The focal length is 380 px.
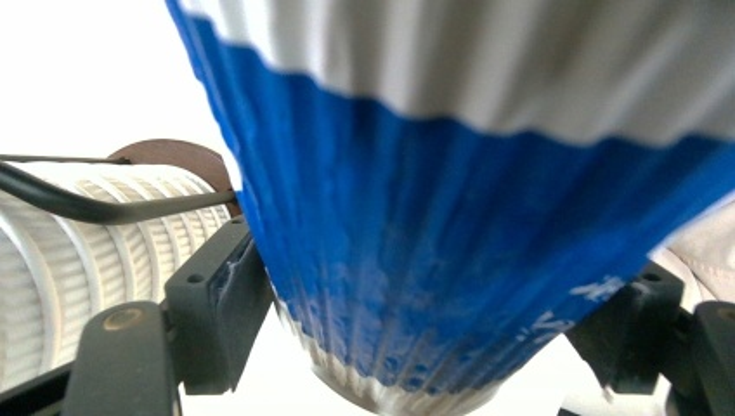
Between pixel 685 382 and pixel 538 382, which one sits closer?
pixel 685 382

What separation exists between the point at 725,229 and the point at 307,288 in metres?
0.40

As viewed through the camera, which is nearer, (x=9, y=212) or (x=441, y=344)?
(x=441, y=344)

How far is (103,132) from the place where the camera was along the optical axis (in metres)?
0.22

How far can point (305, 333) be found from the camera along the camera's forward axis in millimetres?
75

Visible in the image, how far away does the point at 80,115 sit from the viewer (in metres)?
0.22

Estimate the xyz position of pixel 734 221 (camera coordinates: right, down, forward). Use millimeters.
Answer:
(306, 11, 312)

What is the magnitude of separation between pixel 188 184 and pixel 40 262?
102mm

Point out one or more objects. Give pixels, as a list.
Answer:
- cup [451,198]

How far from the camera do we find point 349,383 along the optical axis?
7.9 cm

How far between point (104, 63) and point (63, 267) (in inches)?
6.72

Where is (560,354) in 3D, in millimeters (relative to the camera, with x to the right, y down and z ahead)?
(125, 95, 243)

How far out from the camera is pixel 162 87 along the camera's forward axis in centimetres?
21.8

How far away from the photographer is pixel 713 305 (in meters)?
0.06

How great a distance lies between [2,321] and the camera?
8.2 cm

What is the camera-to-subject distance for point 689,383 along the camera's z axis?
0.06 meters

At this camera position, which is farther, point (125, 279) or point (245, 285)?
point (125, 279)
